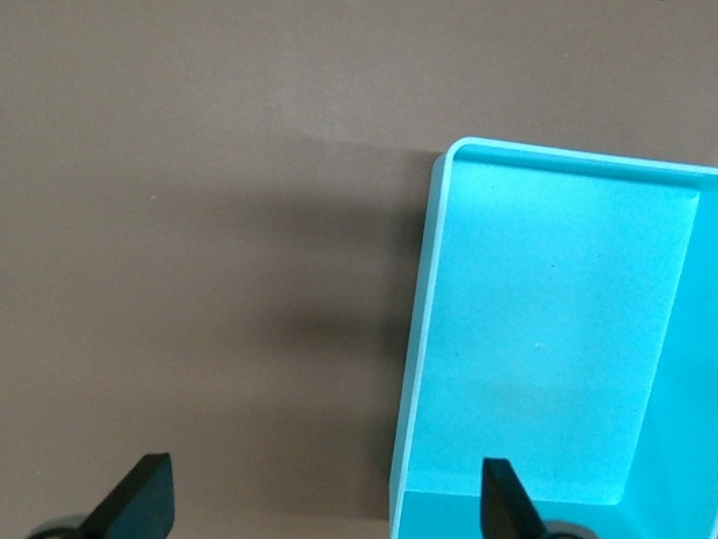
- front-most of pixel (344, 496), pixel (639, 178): pixel (639, 178)
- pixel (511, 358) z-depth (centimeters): 45.1
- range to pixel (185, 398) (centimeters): 45.2
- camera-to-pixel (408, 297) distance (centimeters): 43.8
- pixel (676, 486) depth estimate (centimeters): 41.6
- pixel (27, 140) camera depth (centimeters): 40.5
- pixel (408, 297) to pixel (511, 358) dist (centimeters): 10.6
